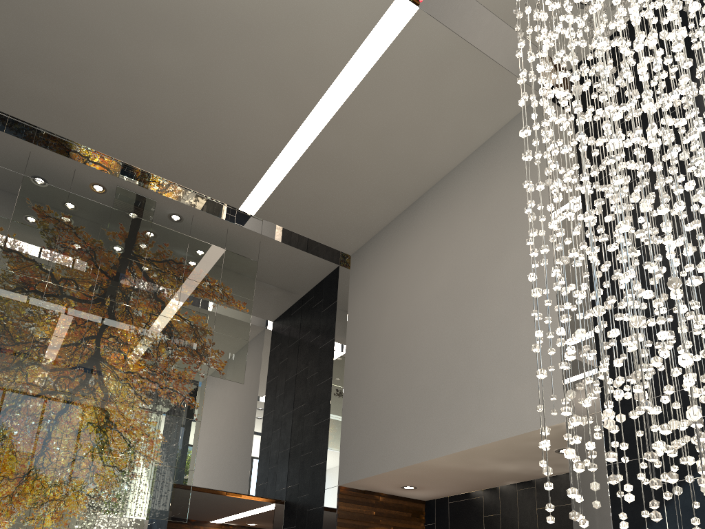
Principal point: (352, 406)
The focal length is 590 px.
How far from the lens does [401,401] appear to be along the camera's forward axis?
6229 mm

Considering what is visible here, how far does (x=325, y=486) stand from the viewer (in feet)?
23.6

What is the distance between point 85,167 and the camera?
6.61 meters

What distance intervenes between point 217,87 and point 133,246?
2.10m

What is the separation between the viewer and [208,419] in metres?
7.73

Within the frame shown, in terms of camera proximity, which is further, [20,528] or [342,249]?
[342,249]

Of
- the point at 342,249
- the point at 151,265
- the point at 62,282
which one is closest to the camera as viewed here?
the point at 62,282

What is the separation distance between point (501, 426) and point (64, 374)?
433 cm

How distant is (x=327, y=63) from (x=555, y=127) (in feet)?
6.80

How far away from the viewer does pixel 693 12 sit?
292 centimetres

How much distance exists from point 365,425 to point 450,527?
1633mm

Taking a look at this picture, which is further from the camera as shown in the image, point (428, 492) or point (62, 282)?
point (428, 492)

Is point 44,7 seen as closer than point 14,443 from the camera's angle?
Yes

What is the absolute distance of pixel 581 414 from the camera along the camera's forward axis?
14.0 feet

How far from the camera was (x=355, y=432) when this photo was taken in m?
6.86

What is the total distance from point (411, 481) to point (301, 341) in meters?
3.14

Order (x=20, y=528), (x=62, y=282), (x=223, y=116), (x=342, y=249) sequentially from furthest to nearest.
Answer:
(x=342, y=249) > (x=62, y=282) > (x=223, y=116) > (x=20, y=528)

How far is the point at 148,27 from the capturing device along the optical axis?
4974mm

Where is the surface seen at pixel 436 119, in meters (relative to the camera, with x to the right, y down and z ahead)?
(0.81, -2.78, 5.74)

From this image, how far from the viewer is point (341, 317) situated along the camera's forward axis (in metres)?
7.81

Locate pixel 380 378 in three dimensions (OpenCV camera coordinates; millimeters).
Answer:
(313, -322, 6669)

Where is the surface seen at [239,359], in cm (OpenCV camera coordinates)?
(-136, -57, 715)

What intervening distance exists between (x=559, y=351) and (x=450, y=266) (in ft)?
6.08
